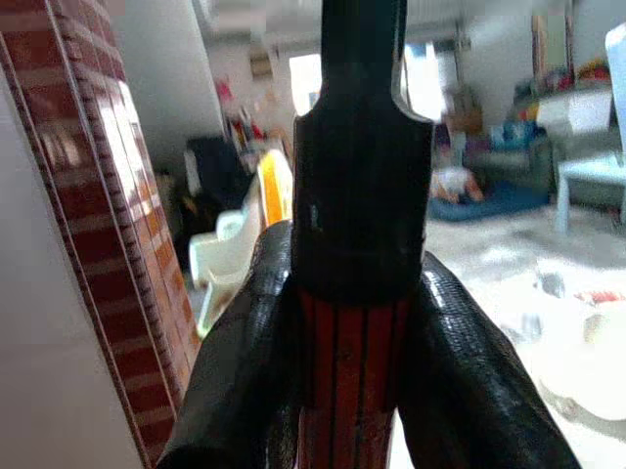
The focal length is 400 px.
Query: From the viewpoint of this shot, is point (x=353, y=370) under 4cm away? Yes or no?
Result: No
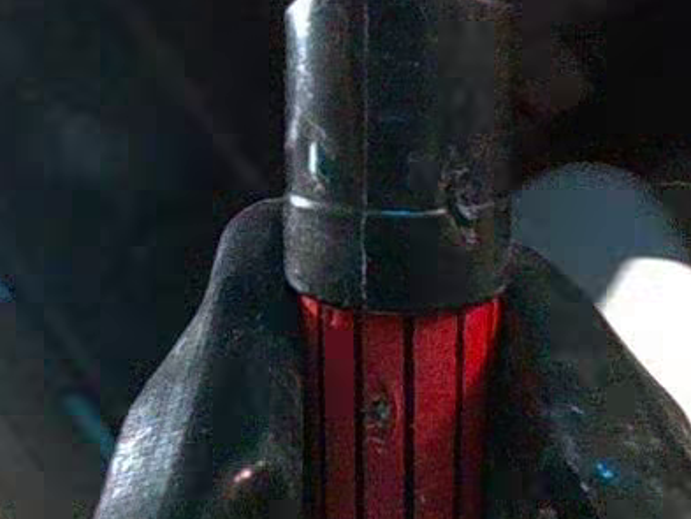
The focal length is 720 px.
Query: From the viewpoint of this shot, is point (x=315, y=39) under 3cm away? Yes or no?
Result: No
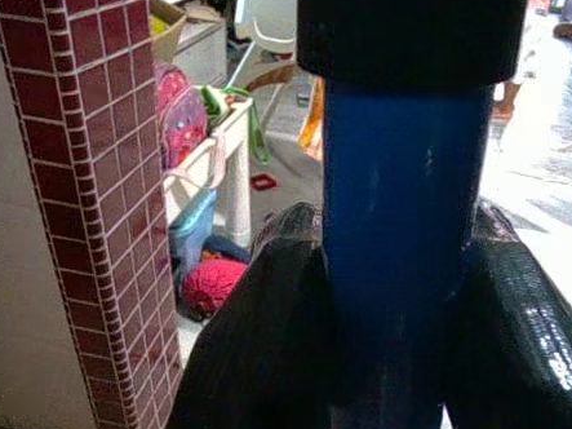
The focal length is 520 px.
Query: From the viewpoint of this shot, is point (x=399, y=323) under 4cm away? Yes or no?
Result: No
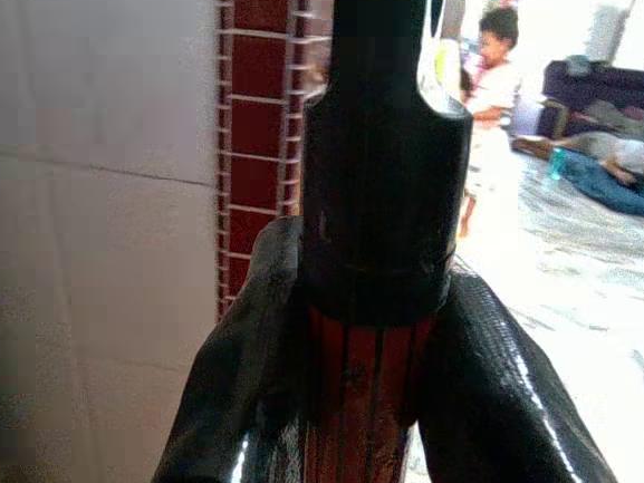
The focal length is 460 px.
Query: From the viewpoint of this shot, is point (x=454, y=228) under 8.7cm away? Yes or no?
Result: Yes
